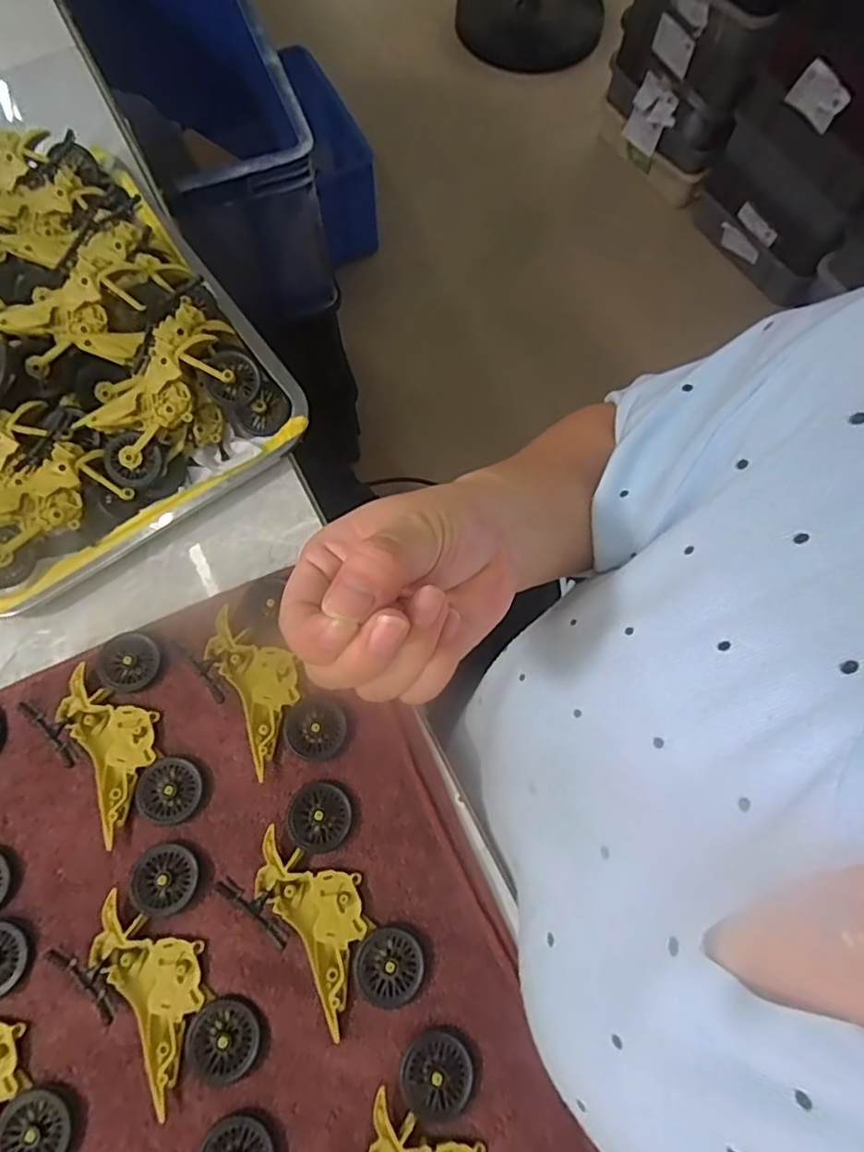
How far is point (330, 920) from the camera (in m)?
0.33
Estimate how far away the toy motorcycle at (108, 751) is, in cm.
36.8
